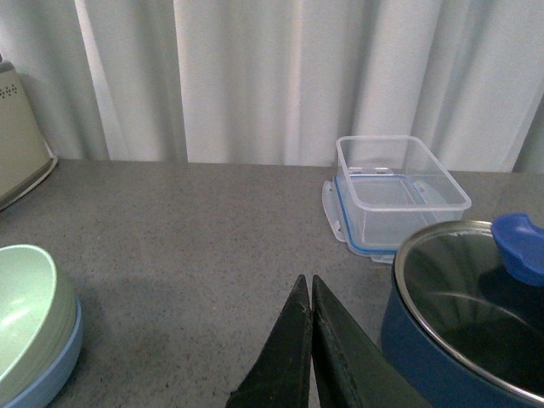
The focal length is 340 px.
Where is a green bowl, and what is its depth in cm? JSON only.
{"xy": [36, 292], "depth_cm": 29.1}
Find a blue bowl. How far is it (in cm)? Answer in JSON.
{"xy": [46, 387], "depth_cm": 22.7}
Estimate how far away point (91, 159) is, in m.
0.663
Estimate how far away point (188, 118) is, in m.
0.588
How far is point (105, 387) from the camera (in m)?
0.272
